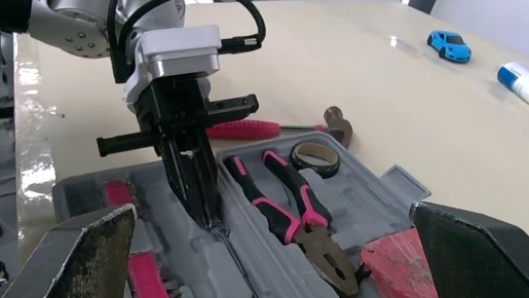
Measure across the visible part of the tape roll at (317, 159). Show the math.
Actual span ≈ 4.3 cm
Endpoints: (291, 151), (339, 166)
Span in the image = √((339 - 291)² + (166 - 151)²) = 50 px
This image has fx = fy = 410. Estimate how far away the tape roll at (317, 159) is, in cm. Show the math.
Depth = focal length × actual span / span in the image = 410 × 4.3 / 50 = 35.3 cm
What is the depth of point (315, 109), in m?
0.451
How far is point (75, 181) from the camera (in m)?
0.300
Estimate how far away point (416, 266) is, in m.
0.261
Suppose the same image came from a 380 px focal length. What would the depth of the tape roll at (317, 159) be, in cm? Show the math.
Depth = focal length × actual span / span in the image = 380 × 4.3 / 50 = 32.7 cm
